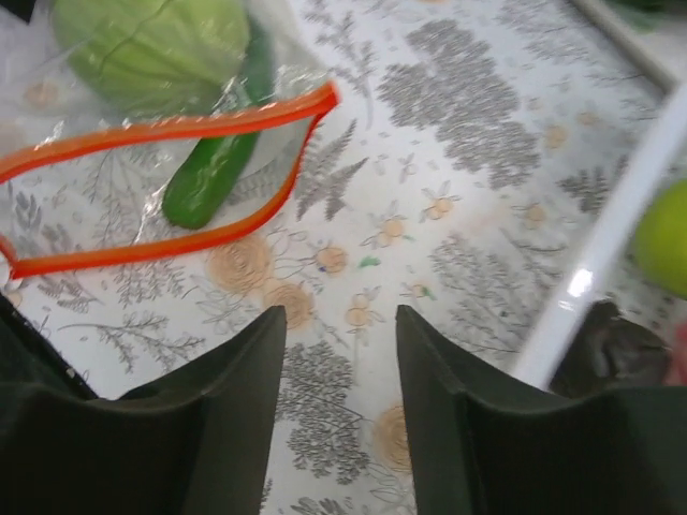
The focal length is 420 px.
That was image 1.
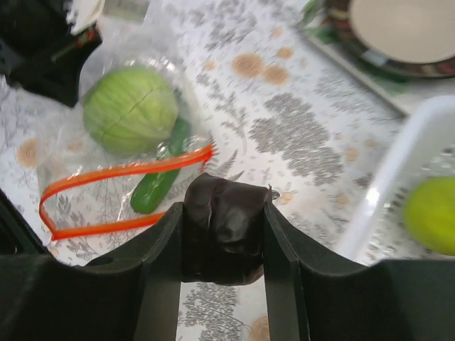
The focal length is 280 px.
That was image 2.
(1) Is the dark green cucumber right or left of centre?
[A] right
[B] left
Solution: B
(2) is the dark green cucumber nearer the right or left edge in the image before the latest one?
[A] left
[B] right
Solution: A
